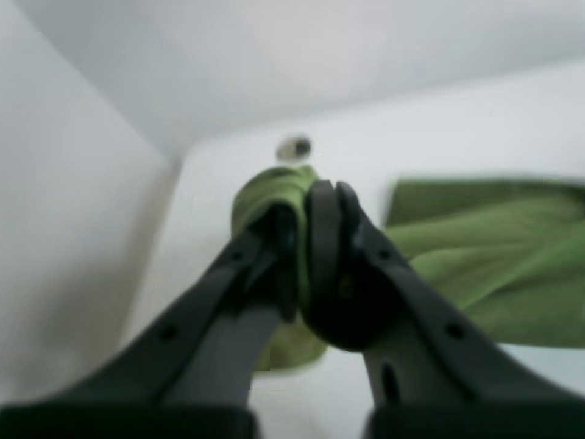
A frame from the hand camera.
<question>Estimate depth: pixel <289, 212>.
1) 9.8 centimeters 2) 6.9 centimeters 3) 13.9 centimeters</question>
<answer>1</answer>
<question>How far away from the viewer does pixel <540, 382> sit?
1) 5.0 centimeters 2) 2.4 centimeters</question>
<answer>1</answer>
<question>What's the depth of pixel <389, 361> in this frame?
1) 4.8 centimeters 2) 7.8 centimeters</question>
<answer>2</answer>
